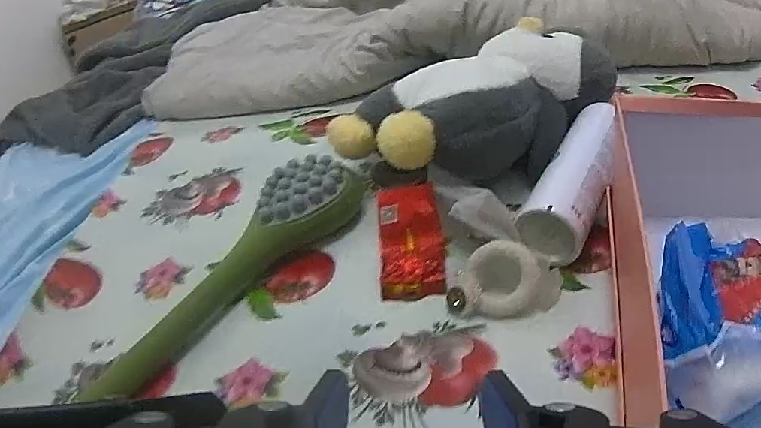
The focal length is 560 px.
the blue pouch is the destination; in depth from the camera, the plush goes closer
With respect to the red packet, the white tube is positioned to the right in the frame.
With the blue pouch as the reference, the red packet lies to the left in the picture.
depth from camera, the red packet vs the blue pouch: farther
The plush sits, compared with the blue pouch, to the left in the photo.
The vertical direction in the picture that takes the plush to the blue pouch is down.
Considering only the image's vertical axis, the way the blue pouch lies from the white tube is down.
